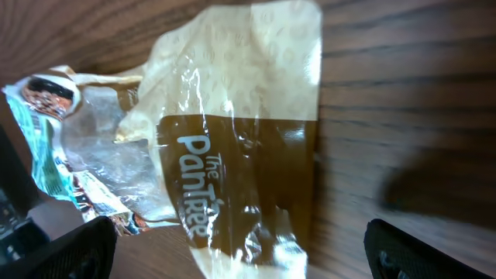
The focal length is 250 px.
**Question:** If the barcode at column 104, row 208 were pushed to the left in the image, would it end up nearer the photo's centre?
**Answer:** no

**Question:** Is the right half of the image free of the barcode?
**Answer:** yes

